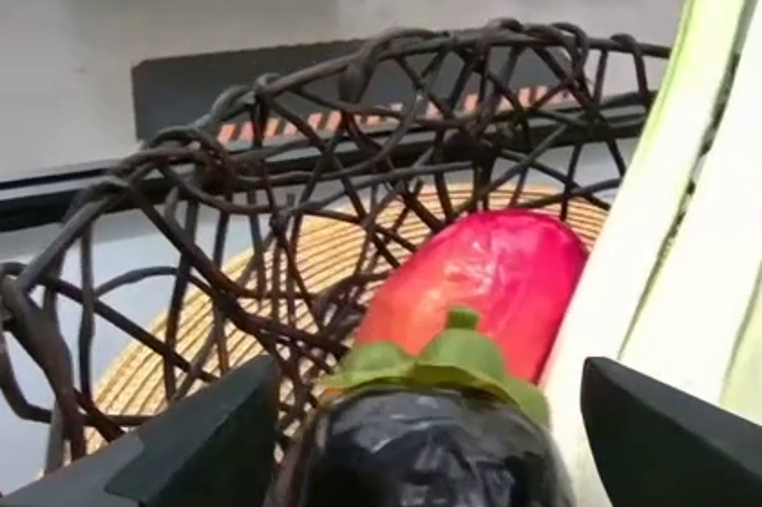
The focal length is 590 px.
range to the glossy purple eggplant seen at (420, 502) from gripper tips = 21 mm.
